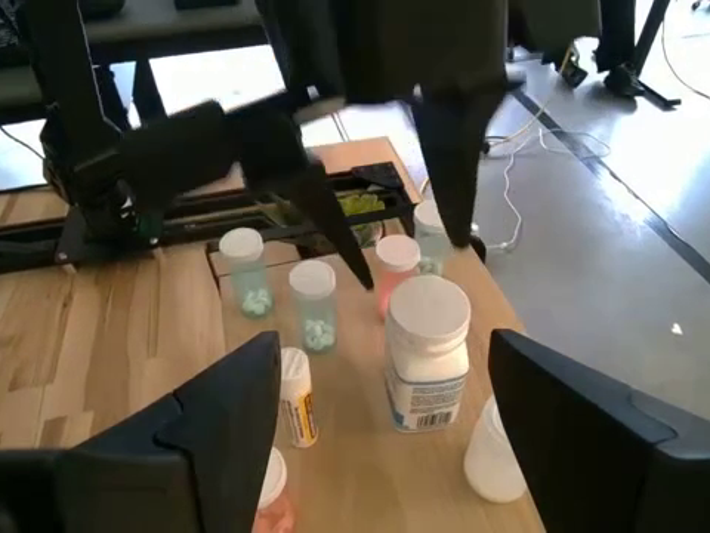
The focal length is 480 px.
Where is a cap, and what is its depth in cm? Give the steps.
Pixel: (398, 249)
Opposite edges: (376, 253), (419, 253)
Size in pixels = 419 - 376 = 43 px
Physical size: about 2.6 cm
Distance = focal length * physical size / size in pixels = 480 * 2.6 / 43 = 29.0 cm
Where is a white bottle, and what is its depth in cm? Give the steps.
Pixel: (428, 317)
Opposite edges: (386, 353), (466, 353)
Size in pixels = 466 - 386 = 80 px
Physical size: about 3.8 cm
Distance = focal length * physical size / size in pixels = 480 * 3.8 / 80 = 22.8 cm
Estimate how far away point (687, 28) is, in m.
3.20
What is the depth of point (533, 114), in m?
2.49
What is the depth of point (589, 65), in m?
2.76
